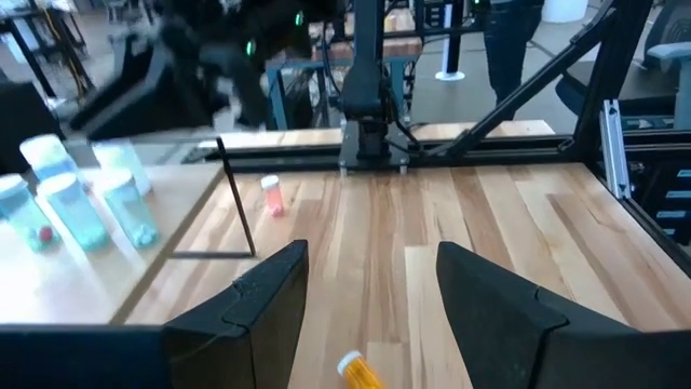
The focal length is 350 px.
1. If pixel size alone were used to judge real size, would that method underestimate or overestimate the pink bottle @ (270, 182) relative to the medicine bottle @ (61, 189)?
underestimate
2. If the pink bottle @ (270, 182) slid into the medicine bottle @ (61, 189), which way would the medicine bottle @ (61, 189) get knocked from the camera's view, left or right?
left
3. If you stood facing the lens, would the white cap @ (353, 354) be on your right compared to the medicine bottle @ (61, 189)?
no
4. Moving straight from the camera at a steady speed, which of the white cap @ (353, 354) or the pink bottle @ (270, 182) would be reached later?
the pink bottle
